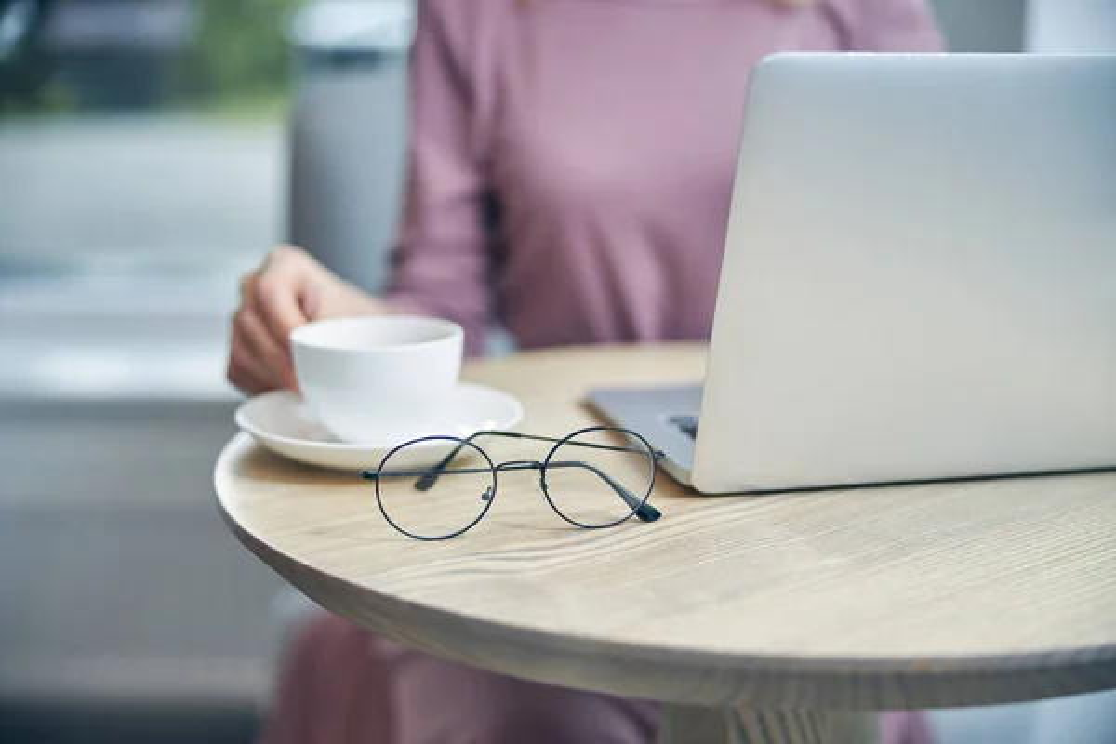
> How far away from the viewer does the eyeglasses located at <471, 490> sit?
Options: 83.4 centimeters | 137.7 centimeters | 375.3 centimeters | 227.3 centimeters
83.4 centimeters
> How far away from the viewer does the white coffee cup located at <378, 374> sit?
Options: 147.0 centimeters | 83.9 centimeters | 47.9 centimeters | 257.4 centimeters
83.9 centimeters
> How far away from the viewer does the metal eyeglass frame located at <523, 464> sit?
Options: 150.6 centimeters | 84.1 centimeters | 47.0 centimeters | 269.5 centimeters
84.1 centimeters
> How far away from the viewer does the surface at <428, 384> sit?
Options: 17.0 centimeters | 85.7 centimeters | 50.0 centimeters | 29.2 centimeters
85.7 centimeters
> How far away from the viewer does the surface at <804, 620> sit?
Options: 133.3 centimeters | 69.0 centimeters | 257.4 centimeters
69.0 centimeters
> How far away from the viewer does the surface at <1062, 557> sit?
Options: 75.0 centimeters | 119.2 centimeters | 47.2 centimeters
75.0 centimeters
